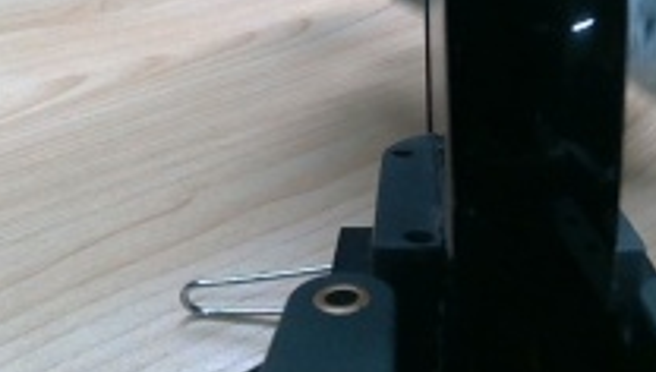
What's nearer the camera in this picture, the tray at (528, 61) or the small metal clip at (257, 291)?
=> The tray is the nearer one.
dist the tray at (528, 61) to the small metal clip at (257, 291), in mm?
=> Best guess: 168 mm.
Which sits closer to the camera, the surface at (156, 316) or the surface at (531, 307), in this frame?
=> The closer one is the surface at (531, 307).
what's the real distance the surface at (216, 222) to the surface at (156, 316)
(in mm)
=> Close to 43 mm.
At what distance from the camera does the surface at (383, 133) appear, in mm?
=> 288 mm.
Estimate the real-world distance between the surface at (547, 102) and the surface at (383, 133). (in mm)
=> About 228 mm, straight-line.
